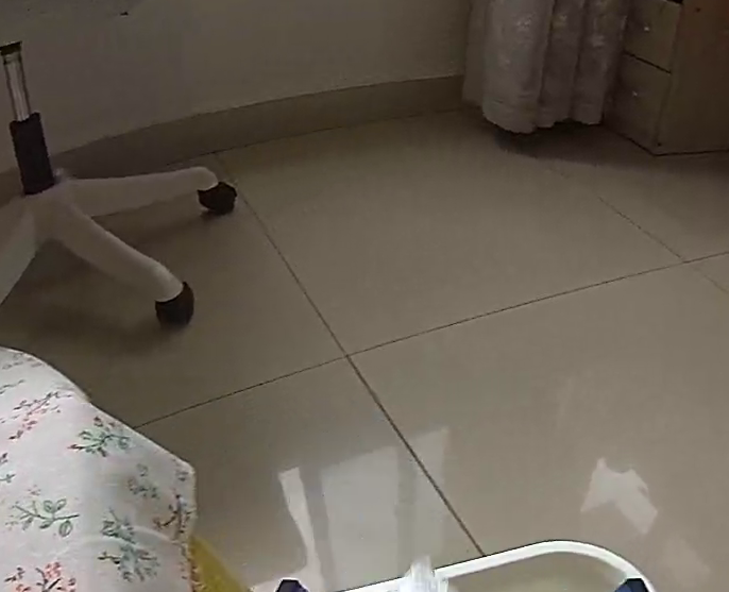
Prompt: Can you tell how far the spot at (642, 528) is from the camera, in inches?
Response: Its depth is about 22.9 in.

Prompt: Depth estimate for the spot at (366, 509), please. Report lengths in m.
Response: Maybe 0.618 m.

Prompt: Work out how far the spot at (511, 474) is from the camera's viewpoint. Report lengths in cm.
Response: Somewhere near 64.8 cm.

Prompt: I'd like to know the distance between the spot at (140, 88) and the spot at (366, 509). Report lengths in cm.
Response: roughly 102.3 cm

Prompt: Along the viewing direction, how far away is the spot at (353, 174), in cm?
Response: Roughly 124.0 cm.

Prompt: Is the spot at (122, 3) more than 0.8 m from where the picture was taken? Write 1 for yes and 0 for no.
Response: 0

